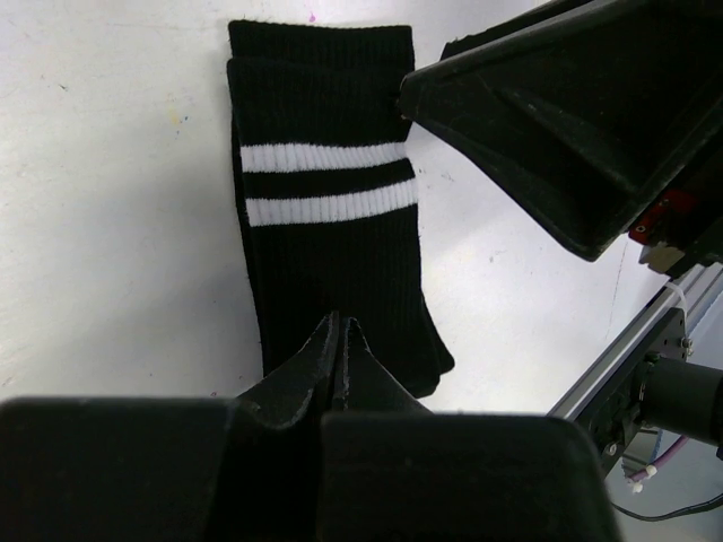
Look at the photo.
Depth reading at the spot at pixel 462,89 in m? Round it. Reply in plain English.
Seen from the camera, the spot at pixel 462,89 lies at a depth of 0.13 metres.
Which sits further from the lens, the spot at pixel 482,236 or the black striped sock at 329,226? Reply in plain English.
Of the black striped sock at 329,226 and the spot at pixel 482,236, the one with the larger depth is the spot at pixel 482,236.
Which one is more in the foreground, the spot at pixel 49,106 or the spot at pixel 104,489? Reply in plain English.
In the comparison between the spot at pixel 49,106 and the spot at pixel 104,489, the closer to the camera is the spot at pixel 104,489.
